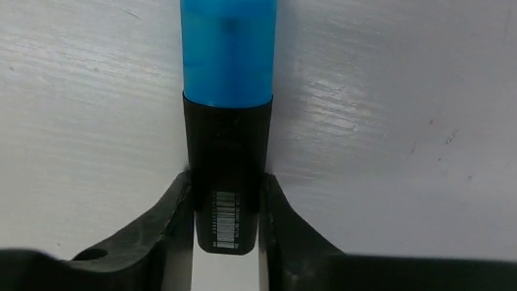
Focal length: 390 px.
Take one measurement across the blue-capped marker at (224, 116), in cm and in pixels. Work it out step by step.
Real size ≈ 2.6 cm
Opposite edges: (185, 116), (269, 116)
Size in the image = 269 − 185 = 84 px
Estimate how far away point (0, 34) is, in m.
0.115
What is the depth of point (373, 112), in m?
0.130
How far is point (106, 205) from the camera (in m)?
0.156
